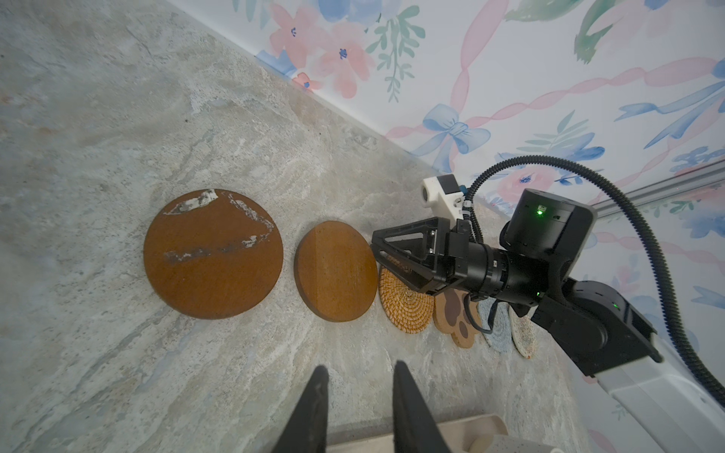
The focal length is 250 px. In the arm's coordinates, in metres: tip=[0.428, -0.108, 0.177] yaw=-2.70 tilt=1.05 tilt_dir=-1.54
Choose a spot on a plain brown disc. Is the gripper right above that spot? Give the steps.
Plain brown disc: pixel (212, 246)
Spot straight below the gripper: (242, 373)
Error right in the image ≈ -0.045 m
Error up in the image ≈ 0.092 m
Image right, in the arm's axes = (cos(yaw), sin(yaw)) = (cos(-2.70), sin(-2.70)) = (-0.904, -0.427)
Image up, in the arm's axes = (-sin(yaw), cos(yaw)) = (0.427, -0.904)
Move = error right · image right + error up · image up = -0.045 · (-0.904, -0.427) + 0.092 · (0.427, -0.904) = (0.080, -0.064) m
New position = tip + move = (0.428, -0.108) + (0.080, -0.064) = (0.508, -0.172) m
Distance to move = √(0.080² + (-0.064)²) = 0.102 m
Lined up (within 0.02 m)? 0.102 ≥ 0.02, so no
